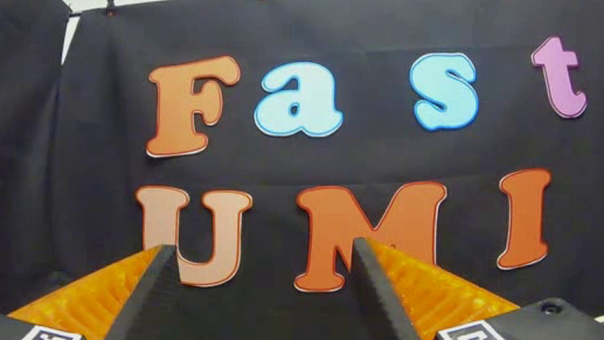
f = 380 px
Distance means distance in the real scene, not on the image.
distance between pixel 439,101 and pixel 290,262 - 0.592 m
distance from camera to pixel 546,97 - 0.895 m
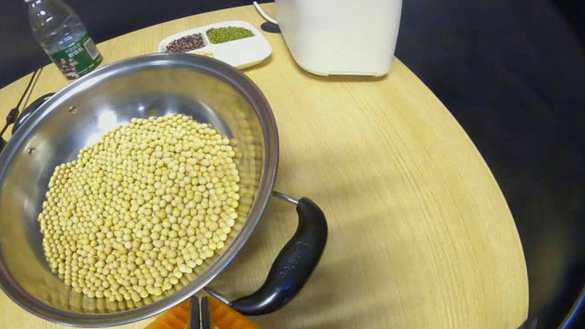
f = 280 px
distance between pixel 34,294 and pixel 88,211 - 0.098 m
distance from camera to pixel 88,211 - 0.184 m
